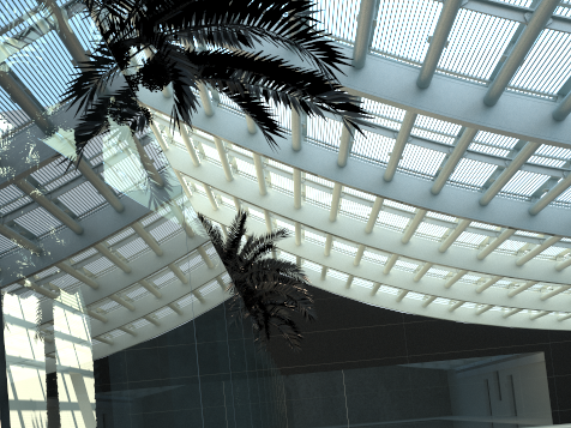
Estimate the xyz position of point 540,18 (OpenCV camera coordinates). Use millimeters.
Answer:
(2740, -2097, 12071)

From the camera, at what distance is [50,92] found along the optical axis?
267 cm

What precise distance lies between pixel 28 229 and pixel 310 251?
3118cm

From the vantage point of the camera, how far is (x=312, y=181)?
80.6 ft

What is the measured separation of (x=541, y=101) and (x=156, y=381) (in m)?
12.2

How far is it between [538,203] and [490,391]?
1869cm

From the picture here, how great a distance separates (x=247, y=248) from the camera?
29652 mm

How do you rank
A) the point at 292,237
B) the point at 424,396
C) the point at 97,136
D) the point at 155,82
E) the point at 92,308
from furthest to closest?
the point at 424,396
the point at 292,237
the point at 155,82
the point at 97,136
the point at 92,308

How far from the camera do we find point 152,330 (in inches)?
161

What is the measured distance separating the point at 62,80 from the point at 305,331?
37.0 m

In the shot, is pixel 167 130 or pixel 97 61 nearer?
pixel 97 61

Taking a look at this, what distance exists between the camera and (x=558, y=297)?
3300 centimetres

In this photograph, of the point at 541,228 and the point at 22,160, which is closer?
the point at 22,160

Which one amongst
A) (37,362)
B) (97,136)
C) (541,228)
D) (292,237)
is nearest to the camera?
(37,362)

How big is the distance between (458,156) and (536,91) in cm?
295

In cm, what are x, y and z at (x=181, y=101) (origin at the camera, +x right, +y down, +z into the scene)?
(-79, -85, 799)

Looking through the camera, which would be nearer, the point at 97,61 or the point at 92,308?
the point at 92,308

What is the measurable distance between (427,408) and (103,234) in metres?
35.5

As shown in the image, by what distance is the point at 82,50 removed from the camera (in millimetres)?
3208

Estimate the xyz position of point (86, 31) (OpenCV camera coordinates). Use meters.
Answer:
(-0.63, -0.58, 3.34)

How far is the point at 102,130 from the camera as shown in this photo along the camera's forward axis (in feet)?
11.2

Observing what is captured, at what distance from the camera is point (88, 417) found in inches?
104

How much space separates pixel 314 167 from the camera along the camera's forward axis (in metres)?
21.4
